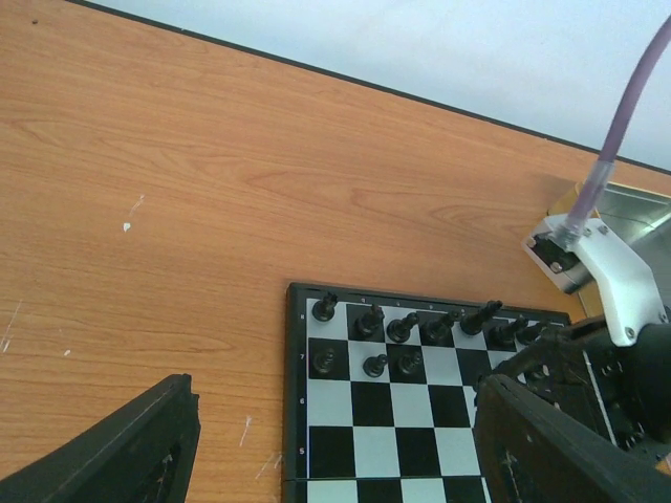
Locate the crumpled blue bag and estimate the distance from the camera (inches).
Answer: crumpled blue bag not found
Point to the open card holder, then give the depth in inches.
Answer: open card holder not visible
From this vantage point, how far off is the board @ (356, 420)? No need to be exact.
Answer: 11 inches
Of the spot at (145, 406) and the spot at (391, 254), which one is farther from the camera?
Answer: the spot at (391, 254)
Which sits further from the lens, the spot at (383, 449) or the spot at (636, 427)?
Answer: the spot at (383, 449)
